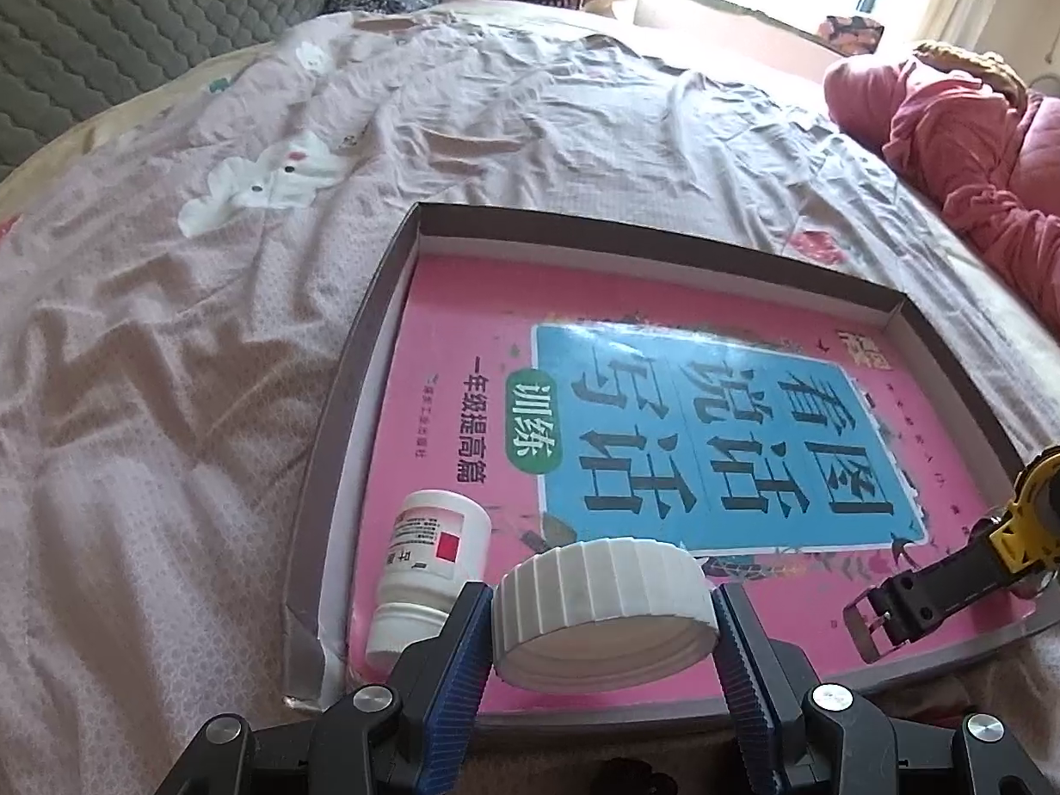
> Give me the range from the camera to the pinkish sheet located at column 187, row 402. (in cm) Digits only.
16.1
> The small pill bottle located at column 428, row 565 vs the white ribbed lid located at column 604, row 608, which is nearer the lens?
white ribbed lid
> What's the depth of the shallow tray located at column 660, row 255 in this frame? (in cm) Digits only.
26.4
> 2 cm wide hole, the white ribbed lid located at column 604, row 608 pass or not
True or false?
false
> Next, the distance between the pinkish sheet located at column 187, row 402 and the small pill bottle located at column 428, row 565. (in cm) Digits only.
13.8
